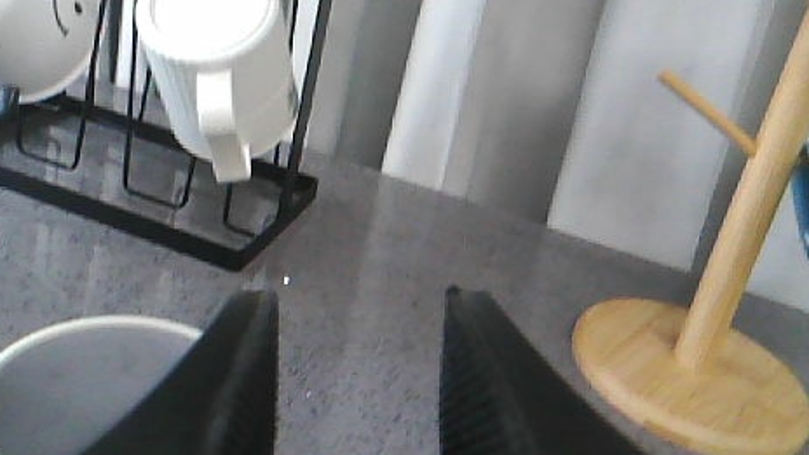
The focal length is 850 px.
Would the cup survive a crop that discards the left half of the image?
no
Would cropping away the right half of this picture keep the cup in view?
yes
